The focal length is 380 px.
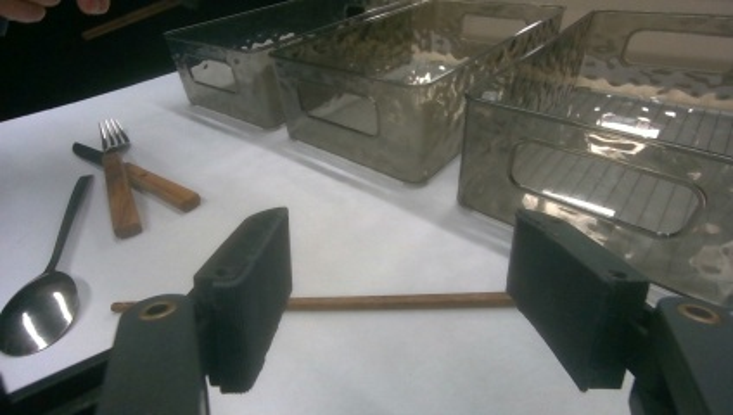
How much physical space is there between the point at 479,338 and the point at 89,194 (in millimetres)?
307

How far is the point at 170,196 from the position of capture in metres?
0.272

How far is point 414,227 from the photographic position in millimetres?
242

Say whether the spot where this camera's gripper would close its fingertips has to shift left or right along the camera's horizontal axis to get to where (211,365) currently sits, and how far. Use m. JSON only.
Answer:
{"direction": "left", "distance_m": 0.037}

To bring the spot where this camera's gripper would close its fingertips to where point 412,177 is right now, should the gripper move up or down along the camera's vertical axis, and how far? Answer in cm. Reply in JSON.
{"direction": "up", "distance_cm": 2.8}

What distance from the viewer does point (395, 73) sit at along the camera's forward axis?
0.456 meters

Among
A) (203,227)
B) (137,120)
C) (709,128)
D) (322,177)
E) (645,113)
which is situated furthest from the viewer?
(137,120)

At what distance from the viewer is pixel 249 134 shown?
1.195 ft

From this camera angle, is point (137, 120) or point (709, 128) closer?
point (709, 128)

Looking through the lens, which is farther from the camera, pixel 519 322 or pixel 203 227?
pixel 203 227

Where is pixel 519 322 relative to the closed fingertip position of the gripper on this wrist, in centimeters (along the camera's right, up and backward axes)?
(6.6, -4.9, -7.0)

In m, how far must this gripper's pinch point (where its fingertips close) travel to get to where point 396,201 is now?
0.154

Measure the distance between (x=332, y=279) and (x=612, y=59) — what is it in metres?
0.355

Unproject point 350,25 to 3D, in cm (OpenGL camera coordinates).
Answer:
(-1.6, 18.4, -37.7)

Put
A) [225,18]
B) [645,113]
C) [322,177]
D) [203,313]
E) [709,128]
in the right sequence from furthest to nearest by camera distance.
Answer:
1. [225,18]
2. [645,113]
3. [709,128]
4. [322,177]
5. [203,313]

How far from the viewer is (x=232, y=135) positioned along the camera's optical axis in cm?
36.4

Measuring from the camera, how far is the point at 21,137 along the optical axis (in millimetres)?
390

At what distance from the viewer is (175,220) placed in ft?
0.866

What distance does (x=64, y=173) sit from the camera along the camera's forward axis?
32.5 centimetres

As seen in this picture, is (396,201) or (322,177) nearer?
(396,201)

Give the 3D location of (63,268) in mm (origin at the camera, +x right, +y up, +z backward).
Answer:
(-187, -38, -231)

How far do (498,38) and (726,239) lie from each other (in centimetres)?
34.4

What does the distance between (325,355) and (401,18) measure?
15.45 inches

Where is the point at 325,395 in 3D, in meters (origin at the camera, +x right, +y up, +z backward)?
(-0.017, -0.080, -0.160)

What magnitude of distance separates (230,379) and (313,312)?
5.01 inches

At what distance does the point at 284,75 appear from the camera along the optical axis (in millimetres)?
304

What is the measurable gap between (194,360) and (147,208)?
0.265m
